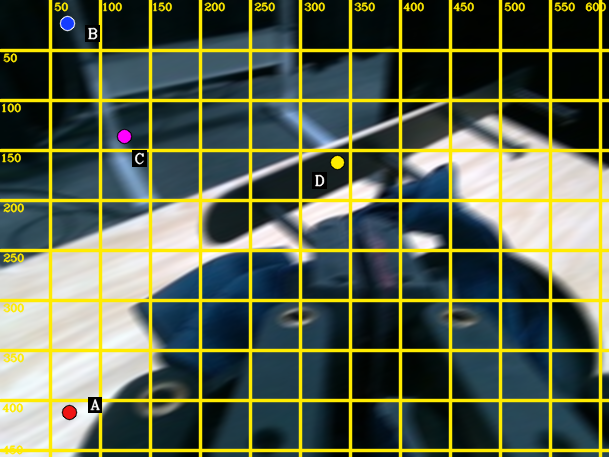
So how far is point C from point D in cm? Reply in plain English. The segment joining point C and point D has a length of 174.1 centimetres.
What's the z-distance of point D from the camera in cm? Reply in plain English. The range from the camera to point D is 17.8 centimetres.
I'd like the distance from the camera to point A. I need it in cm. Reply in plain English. Relative to the camera, point A sits at a depth of 28.5 centimetres.
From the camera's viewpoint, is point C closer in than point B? No
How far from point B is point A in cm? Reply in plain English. As the crow flies, point A to point B is 153.4 centimetres.
